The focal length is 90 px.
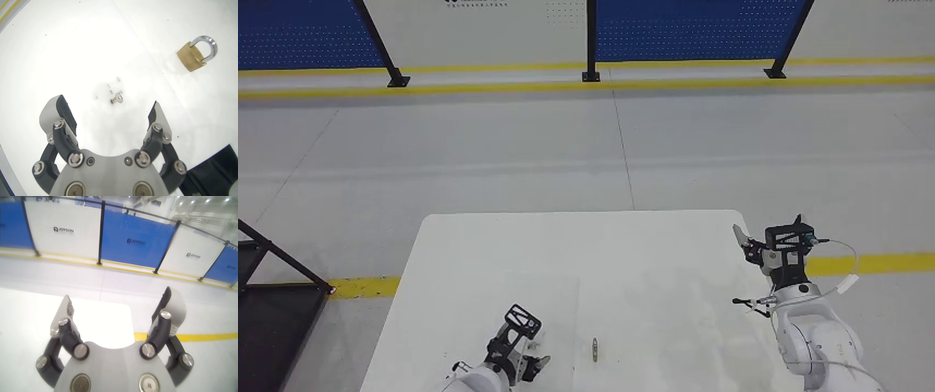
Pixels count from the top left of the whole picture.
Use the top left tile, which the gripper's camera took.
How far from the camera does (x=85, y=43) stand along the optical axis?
0.608ft

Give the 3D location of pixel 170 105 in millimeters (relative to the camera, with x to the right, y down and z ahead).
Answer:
(110, 13, 167)

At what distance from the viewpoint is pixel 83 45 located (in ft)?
0.611

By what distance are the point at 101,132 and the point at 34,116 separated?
16.9cm

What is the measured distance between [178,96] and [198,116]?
0.054 m

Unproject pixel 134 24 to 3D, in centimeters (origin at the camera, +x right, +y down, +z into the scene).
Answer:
(4.5, -15.2, 17.3)

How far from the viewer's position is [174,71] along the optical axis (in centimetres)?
16.5

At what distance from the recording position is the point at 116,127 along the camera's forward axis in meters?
0.178

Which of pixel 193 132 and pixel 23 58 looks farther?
pixel 23 58

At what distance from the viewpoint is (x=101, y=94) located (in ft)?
0.599

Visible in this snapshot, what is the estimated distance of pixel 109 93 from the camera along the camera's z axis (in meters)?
0.180

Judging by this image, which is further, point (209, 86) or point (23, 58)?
point (23, 58)

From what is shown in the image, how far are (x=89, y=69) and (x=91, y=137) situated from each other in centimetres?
14.2

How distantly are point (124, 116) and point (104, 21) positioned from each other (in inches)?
7.99

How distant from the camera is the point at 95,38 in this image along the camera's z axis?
0.183 meters

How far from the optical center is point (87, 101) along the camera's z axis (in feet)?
0.612

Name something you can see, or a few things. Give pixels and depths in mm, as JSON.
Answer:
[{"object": "key", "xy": [117, 98], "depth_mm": 172}]
